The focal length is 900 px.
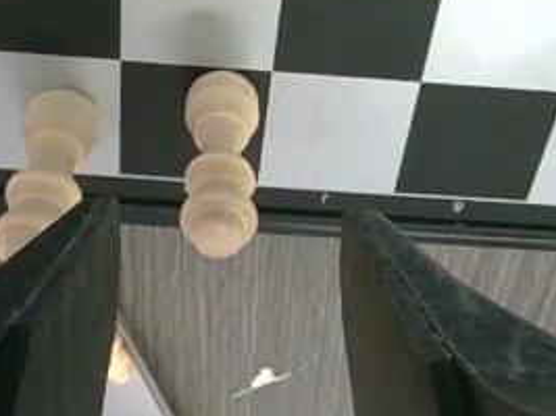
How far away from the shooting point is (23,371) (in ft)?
0.272

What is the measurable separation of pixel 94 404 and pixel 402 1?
118 mm

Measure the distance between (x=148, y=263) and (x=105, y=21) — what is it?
100 mm

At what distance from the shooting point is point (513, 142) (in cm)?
22.8

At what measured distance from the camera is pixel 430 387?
7.8cm

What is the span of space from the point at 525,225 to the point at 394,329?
0.533ft

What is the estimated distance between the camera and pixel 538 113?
0.222m

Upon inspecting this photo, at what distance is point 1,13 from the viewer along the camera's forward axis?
19.8cm

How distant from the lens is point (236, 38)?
20.4 centimetres

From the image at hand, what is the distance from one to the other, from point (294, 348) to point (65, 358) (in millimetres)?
212

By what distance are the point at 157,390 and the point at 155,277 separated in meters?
0.052

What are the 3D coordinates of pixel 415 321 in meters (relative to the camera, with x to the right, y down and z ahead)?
(0.014, 0.011, 0.094)

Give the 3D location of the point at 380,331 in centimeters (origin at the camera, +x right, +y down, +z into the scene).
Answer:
(1.1, 1.4, 10.4)

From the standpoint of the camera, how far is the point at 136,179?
0.764 feet

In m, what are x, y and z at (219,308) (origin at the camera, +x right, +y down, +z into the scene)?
(-0.019, 0.032, 0.296)

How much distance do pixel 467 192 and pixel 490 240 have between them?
17 millimetres

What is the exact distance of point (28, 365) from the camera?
8.4 cm

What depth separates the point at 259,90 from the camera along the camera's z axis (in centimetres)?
21.5
